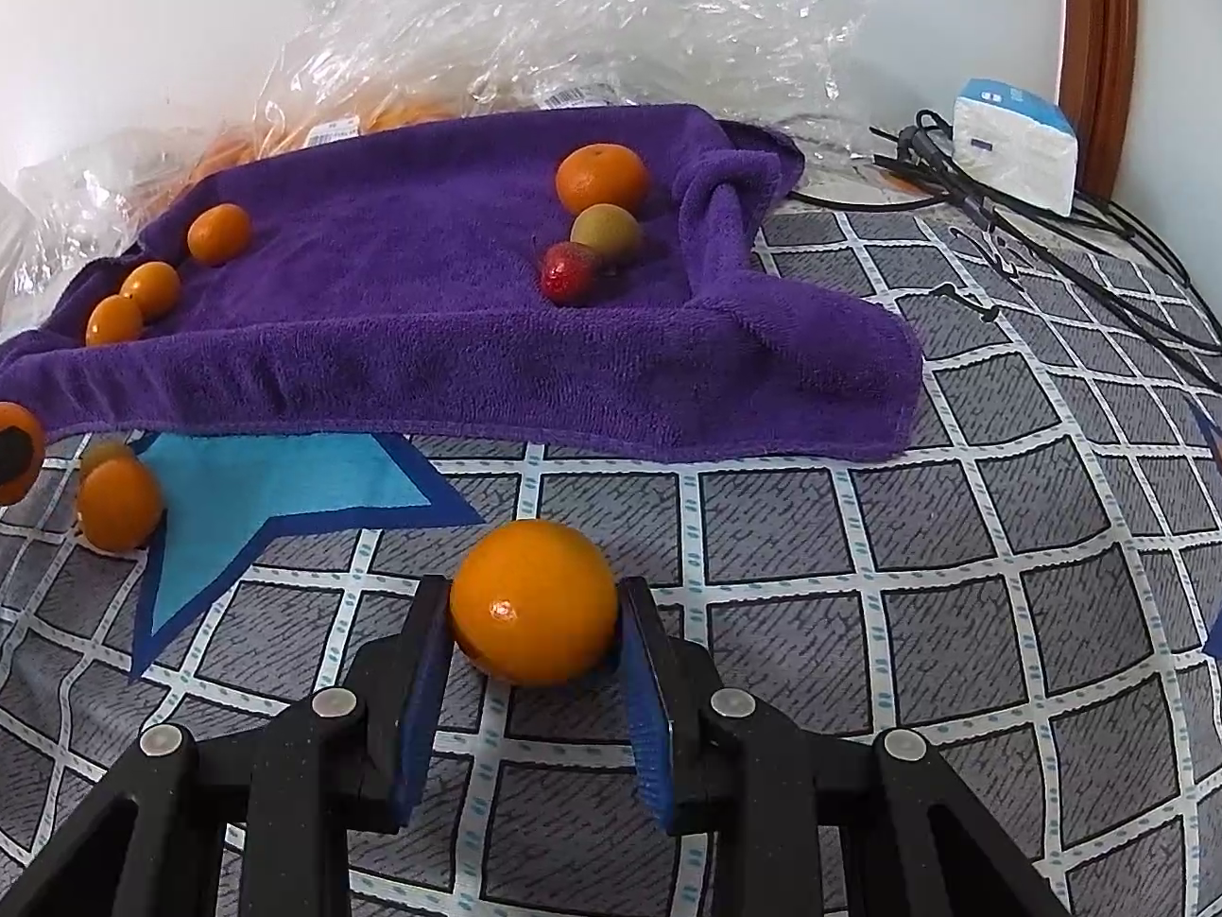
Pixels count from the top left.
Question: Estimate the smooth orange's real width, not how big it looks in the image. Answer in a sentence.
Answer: A gripper closing on the smooth orange needs an opening of about 3.2 centimetres.

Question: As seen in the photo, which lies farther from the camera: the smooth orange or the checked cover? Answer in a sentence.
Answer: Out of the smooth orange and the checked cover, the one further from the camera is the checked cover.

